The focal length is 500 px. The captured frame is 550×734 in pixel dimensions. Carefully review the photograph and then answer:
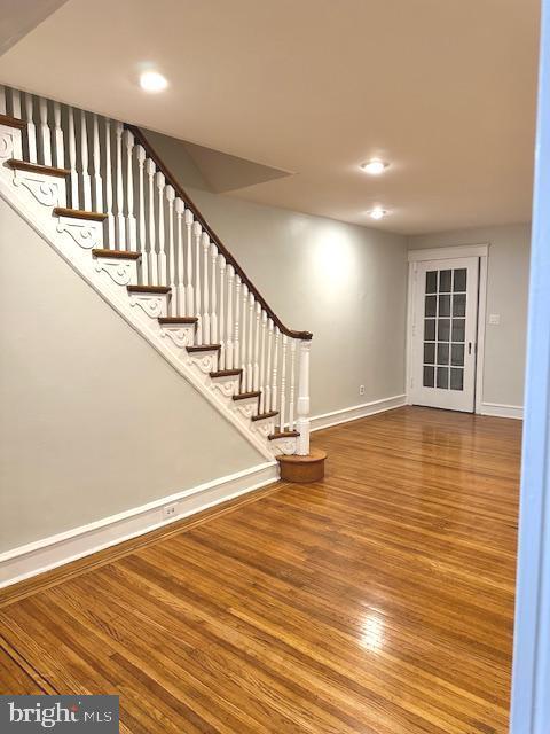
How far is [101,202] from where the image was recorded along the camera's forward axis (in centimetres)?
282

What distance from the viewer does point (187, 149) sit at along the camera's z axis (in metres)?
4.21

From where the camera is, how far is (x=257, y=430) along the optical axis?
154 inches

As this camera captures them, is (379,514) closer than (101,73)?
No

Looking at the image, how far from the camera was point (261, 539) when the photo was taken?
3061mm

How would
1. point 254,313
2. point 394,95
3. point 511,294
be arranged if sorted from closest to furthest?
point 394,95 < point 254,313 < point 511,294

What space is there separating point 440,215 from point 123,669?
5.15 m

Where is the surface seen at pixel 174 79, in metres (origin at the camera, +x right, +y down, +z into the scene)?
(-0.48, -1.36, 2.35)

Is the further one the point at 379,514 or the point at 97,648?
the point at 379,514

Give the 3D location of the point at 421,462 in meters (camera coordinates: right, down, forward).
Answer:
(1.35, 0.89, 4.60)

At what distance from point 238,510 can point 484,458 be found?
2.57 metres

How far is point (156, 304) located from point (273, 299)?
2.22m

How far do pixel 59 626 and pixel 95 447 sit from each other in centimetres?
96

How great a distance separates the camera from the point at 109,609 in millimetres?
2324

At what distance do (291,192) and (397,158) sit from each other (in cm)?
123

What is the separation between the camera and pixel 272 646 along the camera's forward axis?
6.82 feet

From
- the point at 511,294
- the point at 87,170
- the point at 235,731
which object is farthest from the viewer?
the point at 511,294

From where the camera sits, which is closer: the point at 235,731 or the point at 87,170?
the point at 235,731

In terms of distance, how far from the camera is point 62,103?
8.96 feet

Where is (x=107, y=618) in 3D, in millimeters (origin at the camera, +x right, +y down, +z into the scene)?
(-763, 1143, 2254)

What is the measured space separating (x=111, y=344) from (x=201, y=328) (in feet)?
2.32

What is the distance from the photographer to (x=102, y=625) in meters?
2.20

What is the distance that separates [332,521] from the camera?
333 cm
